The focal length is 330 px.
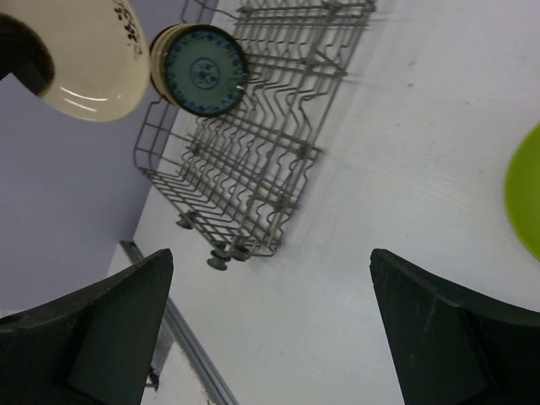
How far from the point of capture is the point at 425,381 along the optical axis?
3.81 inches

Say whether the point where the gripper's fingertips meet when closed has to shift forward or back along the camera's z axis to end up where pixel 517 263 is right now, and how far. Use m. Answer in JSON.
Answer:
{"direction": "forward", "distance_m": 0.129}

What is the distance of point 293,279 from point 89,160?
59.1 cm

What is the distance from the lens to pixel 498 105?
309 millimetres

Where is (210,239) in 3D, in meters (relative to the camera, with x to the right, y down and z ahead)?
(-0.087, 0.047, 0.455)

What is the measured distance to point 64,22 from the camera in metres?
0.290

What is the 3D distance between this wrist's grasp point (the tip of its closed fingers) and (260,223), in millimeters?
365

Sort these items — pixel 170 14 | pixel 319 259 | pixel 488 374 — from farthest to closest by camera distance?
pixel 170 14, pixel 319 259, pixel 488 374

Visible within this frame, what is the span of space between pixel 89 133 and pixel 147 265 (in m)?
0.746

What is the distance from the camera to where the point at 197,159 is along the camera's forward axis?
0.682 m

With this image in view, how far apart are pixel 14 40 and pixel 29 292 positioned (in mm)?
740

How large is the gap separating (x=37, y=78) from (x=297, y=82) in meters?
0.335

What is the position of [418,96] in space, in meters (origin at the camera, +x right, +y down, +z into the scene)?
(0.161, -0.121, 0.368)

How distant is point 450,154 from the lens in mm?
332

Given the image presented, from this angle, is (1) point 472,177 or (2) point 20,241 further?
(2) point 20,241

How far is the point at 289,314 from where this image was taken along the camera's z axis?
1.454 ft

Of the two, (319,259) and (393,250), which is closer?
(393,250)

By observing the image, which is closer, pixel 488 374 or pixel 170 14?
pixel 488 374

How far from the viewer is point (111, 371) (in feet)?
0.304

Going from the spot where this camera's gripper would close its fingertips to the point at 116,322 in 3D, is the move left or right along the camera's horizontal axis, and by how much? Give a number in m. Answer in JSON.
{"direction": "left", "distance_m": 0.044}

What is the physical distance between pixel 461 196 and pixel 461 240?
1.67 inches

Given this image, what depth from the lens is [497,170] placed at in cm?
30.0

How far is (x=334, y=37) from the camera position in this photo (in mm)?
468

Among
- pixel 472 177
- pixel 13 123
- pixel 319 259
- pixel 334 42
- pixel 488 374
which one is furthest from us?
pixel 13 123

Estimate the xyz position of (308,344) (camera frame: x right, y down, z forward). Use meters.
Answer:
(0.043, 0.175, 0.413)

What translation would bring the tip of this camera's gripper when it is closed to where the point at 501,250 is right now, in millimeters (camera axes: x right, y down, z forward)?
(201, 16, 138)

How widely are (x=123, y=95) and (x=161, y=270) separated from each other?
24.0 cm
